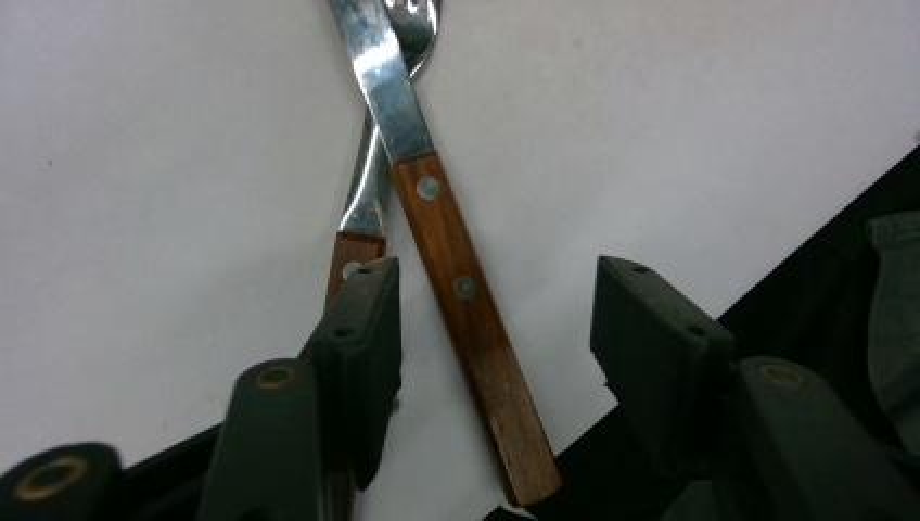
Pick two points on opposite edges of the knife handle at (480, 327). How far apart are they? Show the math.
Real size ≈ 1.4 cm
Edges: (452, 338), (501, 320)
Size in pixels = sqrt((501 - 452)^2 + (338 - 320)^2) = 52 px
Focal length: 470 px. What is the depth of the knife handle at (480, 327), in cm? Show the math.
Distance = focal length * real size / size in pixels = 470 * 1.4 / 52 = 12.7 cm
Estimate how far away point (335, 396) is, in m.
0.068
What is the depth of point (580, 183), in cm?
13.6
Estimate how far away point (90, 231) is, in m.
0.128
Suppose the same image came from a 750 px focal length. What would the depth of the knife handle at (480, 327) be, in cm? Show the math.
Distance = focal length * real size / size in pixels = 750 * 1.4 / 52 = 20.2 cm
